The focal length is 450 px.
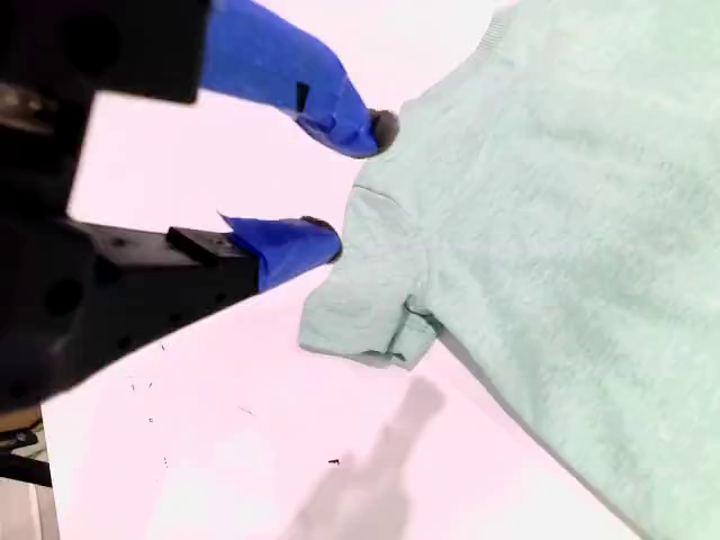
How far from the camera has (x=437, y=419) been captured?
0.534 feet

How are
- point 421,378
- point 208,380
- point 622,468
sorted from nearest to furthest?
point 622,468 < point 421,378 < point 208,380

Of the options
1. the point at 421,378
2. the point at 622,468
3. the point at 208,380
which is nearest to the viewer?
the point at 622,468

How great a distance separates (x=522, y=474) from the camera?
0.14m

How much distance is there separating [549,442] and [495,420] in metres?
0.02

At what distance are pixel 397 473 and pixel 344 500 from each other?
26 mm

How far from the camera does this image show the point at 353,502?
16.8 cm

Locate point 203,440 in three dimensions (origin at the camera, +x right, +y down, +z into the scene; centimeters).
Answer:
(-8.4, 8.7, 23.2)

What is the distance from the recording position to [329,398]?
0.640 feet

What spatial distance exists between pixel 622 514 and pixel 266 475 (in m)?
0.14

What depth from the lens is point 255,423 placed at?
0.703ft

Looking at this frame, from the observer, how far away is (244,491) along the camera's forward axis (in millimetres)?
202

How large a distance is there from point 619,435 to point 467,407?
0.05 meters

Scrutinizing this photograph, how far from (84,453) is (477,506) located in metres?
0.27

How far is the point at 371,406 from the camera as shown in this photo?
0.593 feet

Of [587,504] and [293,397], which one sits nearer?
[587,504]

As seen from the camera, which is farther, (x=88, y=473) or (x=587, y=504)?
(x=88, y=473)

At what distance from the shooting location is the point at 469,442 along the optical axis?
15.3cm

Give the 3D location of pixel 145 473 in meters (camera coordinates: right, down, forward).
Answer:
(-0.123, 0.112, 0.249)

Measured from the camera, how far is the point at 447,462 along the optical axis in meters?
0.15

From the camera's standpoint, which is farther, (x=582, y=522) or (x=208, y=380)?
(x=208, y=380)

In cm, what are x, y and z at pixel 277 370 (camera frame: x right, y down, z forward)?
(-4.3, 4.7, 22.0)

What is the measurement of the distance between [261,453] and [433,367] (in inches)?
3.71
